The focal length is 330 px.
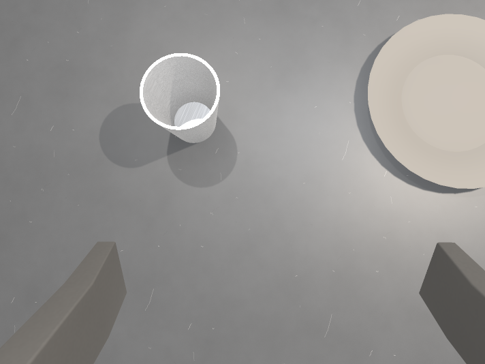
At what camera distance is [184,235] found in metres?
0.381

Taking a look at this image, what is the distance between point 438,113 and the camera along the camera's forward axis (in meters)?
0.396

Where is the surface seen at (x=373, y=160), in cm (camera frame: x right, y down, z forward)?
(15.7, -2.6, 39.2)

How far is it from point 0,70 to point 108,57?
13.5 cm

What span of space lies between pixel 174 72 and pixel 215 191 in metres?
0.139

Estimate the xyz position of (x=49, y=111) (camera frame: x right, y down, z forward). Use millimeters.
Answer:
(-237, -86, 402)

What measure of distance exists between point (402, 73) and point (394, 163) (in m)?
0.111

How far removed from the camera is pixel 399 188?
387 millimetres

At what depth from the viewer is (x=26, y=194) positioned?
0.388m

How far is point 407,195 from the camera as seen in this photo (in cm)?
38.6

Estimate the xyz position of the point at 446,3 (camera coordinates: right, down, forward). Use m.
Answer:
(0.262, -0.228, 0.420)

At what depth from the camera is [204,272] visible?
37.5 centimetres

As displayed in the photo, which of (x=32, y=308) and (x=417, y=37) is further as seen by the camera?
(x=417, y=37)

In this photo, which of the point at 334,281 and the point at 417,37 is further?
the point at 417,37

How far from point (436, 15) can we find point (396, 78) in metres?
0.092

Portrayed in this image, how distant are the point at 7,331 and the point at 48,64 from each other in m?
0.318

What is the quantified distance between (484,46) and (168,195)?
1.392 feet

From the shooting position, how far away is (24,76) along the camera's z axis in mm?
408

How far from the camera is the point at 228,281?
0.373 metres

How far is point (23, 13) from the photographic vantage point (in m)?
0.420

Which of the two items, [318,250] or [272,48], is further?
[272,48]
